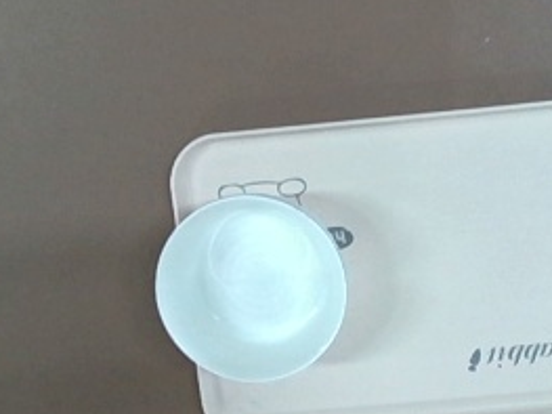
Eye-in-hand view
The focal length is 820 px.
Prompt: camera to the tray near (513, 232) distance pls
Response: The tray near (513, 232) sits about 54.0 cm away.

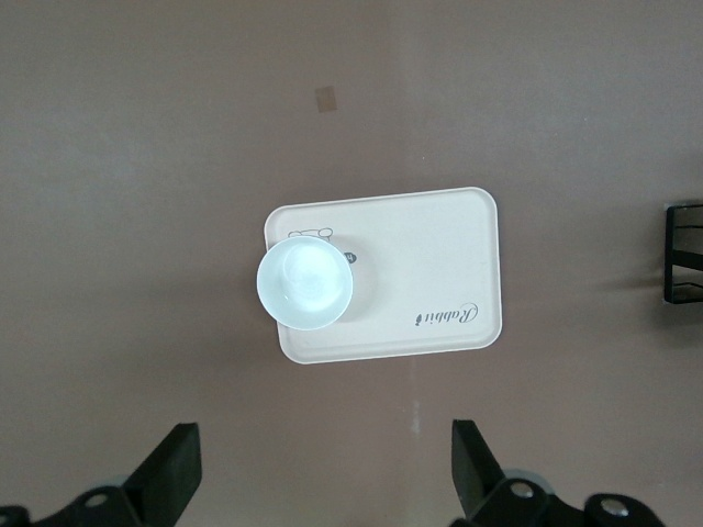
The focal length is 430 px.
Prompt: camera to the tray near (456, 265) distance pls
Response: The tray near (456, 265) sits about 57.3 cm away.

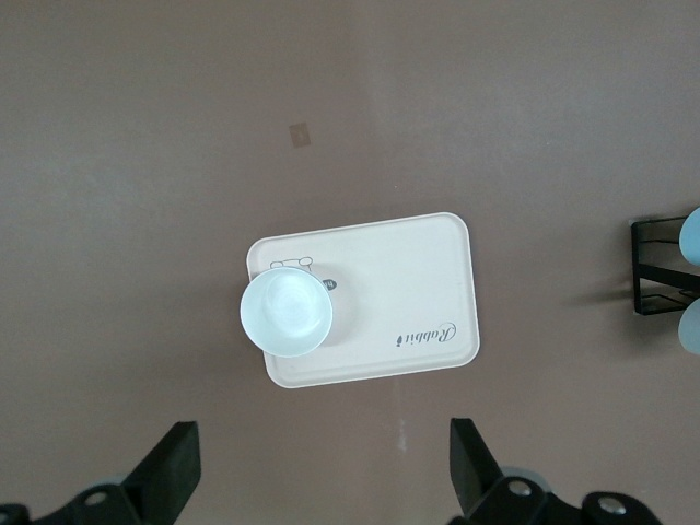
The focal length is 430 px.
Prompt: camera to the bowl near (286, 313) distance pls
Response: The bowl near (286, 313) sits about 58.6 cm away.

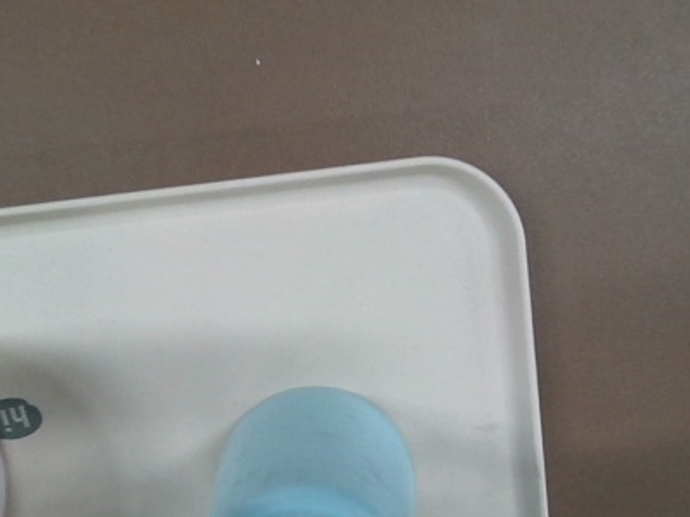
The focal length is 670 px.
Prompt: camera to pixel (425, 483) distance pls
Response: Pixel (425, 483) sits about 25.4 cm away.

